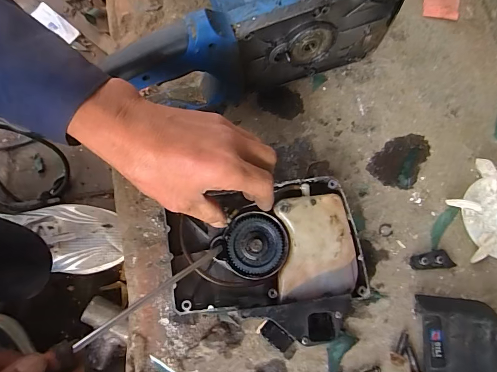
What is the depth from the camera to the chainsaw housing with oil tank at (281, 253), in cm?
35.6
